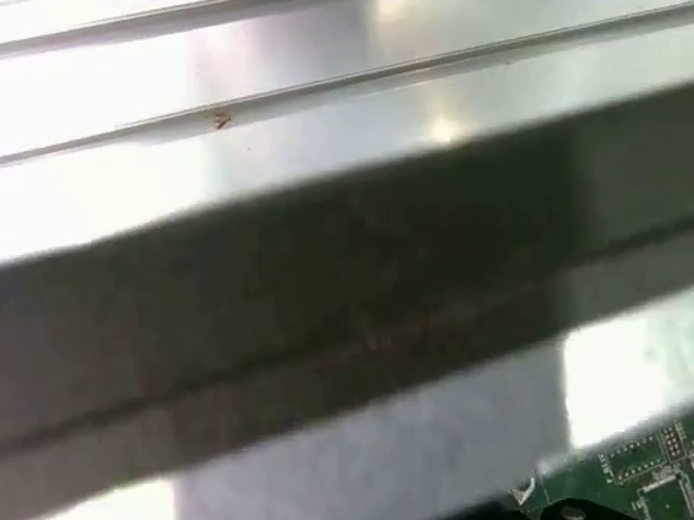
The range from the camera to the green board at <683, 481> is 185mm.
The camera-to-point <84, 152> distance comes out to 200mm.
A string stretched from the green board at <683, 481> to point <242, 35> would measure 219mm.
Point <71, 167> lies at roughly 199mm from the camera.
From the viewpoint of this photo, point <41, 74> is 202mm away.
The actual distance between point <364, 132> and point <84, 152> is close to 96mm.
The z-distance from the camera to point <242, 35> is 212mm.
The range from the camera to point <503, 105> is 219mm.
